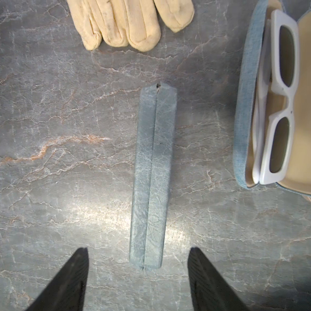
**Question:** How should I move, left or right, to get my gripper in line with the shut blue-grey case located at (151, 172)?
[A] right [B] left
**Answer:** A

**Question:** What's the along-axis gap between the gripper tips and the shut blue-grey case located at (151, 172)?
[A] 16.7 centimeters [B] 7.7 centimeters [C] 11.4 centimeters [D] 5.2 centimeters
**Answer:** B

